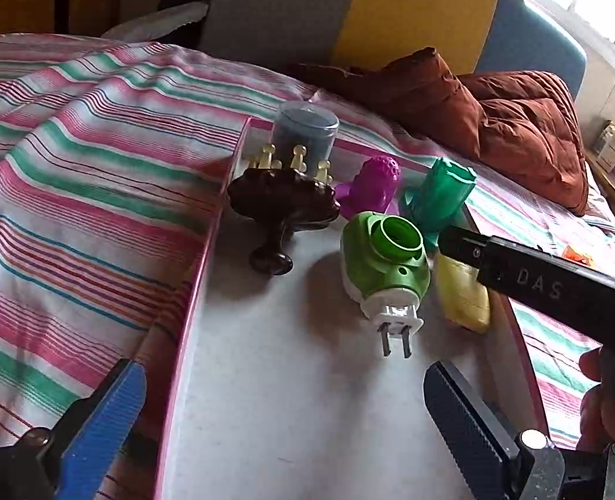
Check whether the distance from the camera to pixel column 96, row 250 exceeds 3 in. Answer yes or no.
Yes
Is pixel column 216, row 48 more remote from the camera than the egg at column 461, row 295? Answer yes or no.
Yes
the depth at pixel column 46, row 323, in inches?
5.5 in
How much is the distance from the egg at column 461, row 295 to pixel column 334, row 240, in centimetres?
9.1 cm
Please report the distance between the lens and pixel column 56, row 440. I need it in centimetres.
5.8 cm
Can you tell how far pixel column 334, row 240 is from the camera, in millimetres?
239 mm
